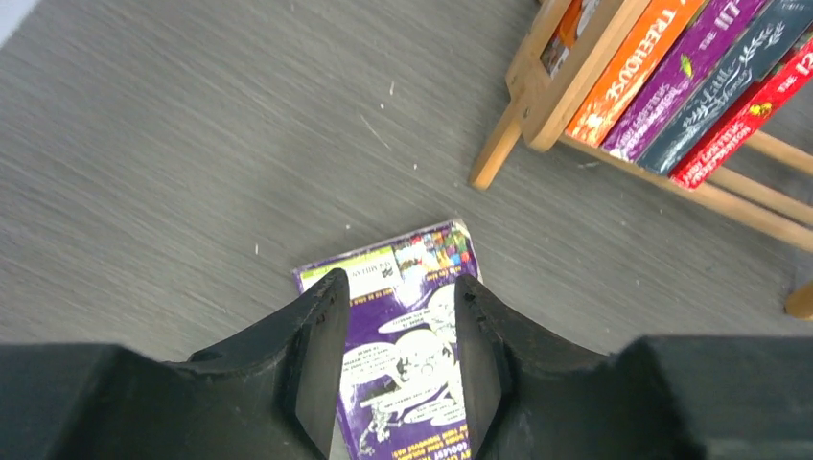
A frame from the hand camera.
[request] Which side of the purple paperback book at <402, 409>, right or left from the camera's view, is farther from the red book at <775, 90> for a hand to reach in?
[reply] left
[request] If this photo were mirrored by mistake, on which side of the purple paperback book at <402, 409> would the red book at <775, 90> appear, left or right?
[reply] left
